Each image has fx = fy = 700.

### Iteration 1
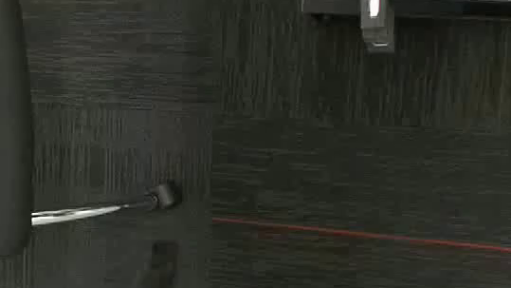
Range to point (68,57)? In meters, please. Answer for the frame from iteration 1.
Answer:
1.41
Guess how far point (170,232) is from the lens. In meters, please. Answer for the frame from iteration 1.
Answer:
1.37

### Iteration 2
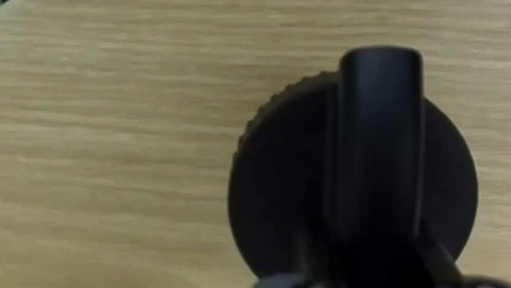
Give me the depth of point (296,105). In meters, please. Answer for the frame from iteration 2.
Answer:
0.18
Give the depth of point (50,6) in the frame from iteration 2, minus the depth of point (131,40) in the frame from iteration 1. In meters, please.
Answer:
-1.14
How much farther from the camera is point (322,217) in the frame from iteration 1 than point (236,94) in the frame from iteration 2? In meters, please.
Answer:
1.05
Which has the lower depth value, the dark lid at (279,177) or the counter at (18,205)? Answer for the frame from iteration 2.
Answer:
dark lid
